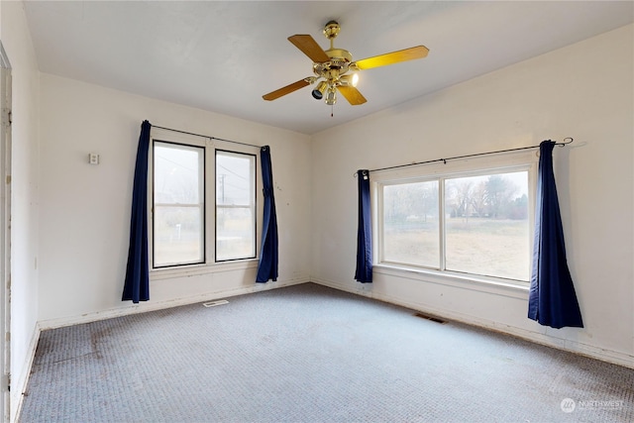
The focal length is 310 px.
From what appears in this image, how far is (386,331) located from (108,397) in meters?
2.36

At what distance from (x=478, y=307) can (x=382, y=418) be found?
2.01 m

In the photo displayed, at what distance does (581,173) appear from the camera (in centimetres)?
269

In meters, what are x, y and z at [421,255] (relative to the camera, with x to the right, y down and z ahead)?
(1.33, 0.56, 4.00)

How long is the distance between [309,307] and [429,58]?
3.08 metres

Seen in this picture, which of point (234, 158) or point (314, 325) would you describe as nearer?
point (314, 325)

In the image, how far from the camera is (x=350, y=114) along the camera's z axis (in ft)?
14.6

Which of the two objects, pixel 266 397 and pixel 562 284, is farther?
pixel 562 284

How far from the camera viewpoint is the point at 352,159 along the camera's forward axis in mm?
4762

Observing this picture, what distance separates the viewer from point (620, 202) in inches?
98.3

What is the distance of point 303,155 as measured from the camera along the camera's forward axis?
214 inches

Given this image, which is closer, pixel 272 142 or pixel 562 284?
pixel 562 284

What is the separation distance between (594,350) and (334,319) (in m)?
2.32

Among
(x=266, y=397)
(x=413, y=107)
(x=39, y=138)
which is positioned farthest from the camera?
(x=413, y=107)

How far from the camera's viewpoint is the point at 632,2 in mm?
2193

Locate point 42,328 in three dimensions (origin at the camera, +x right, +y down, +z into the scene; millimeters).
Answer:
(-2777, 1181, 3160)

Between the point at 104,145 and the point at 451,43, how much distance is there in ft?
12.3

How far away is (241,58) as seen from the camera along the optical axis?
2.90 m

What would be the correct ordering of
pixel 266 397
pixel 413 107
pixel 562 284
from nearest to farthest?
pixel 266 397, pixel 562 284, pixel 413 107

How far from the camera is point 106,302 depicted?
140 inches

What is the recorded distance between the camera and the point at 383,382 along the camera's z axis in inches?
87.5

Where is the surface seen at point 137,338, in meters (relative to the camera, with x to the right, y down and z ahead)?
(-1.72, 1.21, 2.99)

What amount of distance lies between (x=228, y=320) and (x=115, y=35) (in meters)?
2.90
